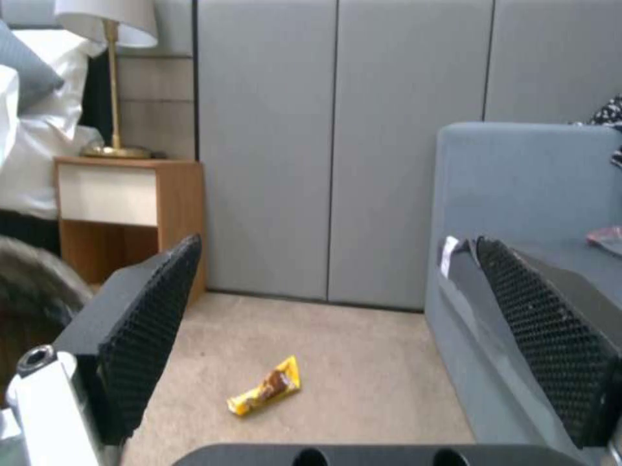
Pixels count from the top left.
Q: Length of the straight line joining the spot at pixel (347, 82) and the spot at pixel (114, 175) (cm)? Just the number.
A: 85.2
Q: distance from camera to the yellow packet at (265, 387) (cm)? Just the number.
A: 80.1
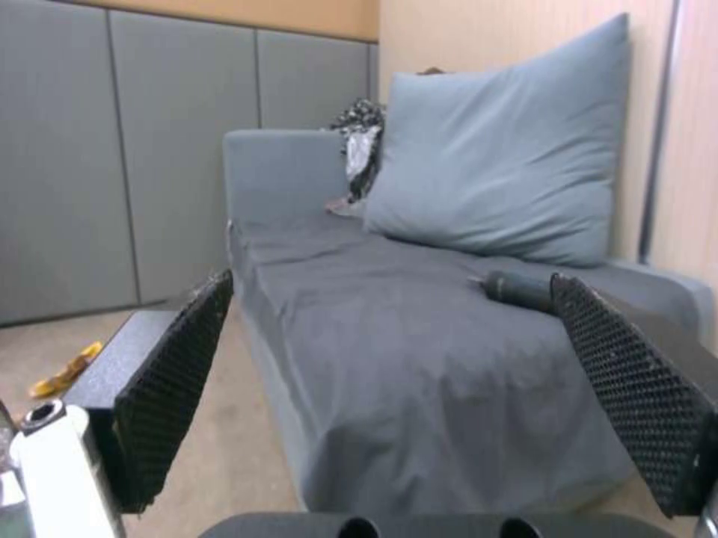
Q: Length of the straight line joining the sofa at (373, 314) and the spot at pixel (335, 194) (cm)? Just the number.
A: 120.5
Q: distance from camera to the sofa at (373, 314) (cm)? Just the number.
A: 54.2
